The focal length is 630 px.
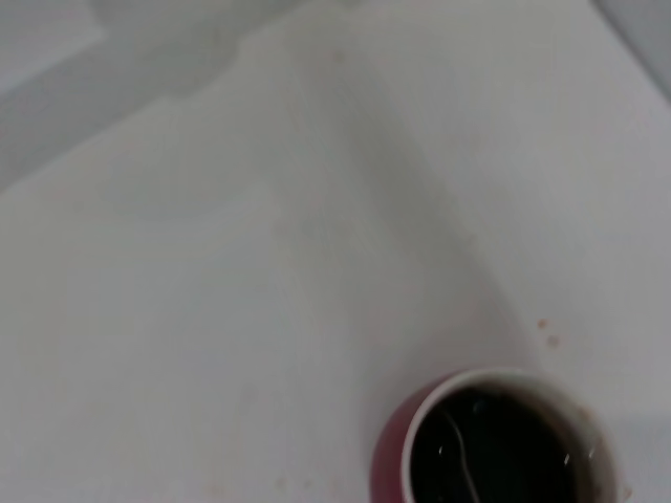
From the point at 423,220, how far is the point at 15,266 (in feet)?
0.723

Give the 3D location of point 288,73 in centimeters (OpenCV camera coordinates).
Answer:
(-3.3, -11.1, 39.3)

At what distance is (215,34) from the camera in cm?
40.2

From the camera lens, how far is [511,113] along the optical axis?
1.272 ft

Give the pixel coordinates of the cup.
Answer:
(390, 461)

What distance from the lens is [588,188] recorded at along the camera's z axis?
37.0cm

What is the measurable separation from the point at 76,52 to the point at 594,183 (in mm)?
321

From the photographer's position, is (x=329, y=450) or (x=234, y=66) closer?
(x=329, y=450)

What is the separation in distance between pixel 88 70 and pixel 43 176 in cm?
7.5

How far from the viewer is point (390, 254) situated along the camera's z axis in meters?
0.350

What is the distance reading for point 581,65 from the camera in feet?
1.323

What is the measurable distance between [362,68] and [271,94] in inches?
2.35

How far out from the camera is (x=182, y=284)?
33.8cm

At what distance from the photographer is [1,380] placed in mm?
314

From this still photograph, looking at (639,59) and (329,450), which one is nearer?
(329,450)

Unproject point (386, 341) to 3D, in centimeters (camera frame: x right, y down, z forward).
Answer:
(2.3, 4.6, 33.0)

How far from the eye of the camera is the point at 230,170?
36.6 cm
